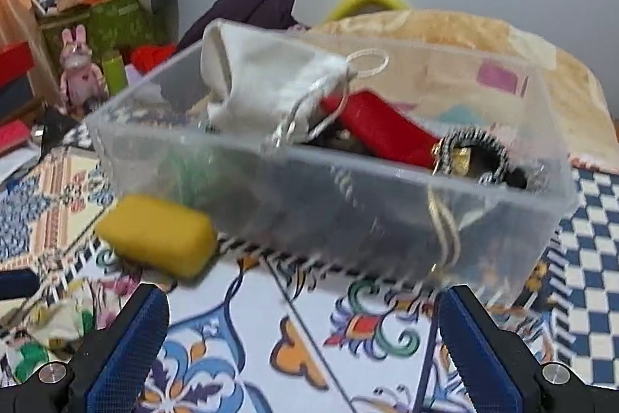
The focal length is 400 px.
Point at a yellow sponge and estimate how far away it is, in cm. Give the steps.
Position in the image: (163, 234)
Endpoints: (146, 263), (169, 201)
Size in the image = sqrt((169 - 146)^2 + (263 - 201)^2) = 66 px
Real size: about 3.6 cm
Distance = focal length * real size / size in the image = 400 * 3.6 / 66 = 21.8 cm
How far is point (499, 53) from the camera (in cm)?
68.7
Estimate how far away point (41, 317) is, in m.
0.18
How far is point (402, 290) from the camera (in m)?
0.20
